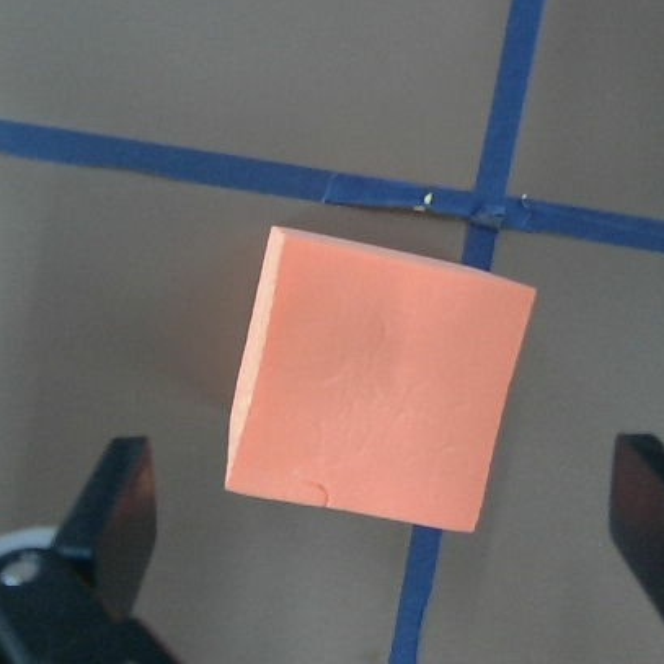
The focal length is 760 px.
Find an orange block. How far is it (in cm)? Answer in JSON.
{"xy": [382, 353], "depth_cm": 17.4}
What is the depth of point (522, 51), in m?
0.232
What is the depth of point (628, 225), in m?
0.239
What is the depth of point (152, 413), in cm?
23.2
